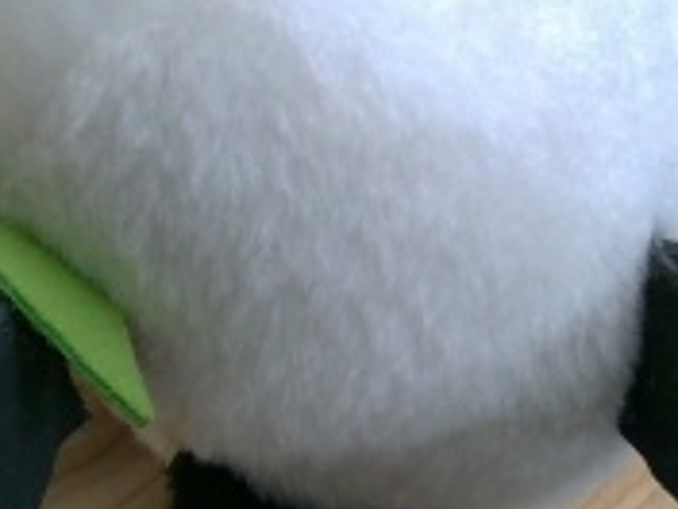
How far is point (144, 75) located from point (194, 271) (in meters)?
0.023

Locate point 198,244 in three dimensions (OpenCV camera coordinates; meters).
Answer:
(-0.016, -0.001, 0.095)

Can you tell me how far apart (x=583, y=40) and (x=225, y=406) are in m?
0.063

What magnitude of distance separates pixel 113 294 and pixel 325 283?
0.024 meters

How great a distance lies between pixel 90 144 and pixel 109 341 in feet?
0.064

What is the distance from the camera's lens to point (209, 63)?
0.092 metres

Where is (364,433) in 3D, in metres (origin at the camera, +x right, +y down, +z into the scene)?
(0.002, 0.019, 0.086)

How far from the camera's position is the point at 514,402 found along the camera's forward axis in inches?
3.56

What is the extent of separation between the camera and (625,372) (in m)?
0.098

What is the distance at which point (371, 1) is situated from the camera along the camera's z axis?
0.317ft

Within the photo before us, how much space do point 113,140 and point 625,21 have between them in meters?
0.069

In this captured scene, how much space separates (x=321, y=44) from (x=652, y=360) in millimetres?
51

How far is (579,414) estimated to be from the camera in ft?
0.315

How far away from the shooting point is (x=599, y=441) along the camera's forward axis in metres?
0.100

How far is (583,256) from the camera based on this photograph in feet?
0.296

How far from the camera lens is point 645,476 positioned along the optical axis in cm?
20.3

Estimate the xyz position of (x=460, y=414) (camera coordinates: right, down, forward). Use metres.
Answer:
(0.012, 0.017, 0.088)

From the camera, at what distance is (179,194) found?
0.094 metres
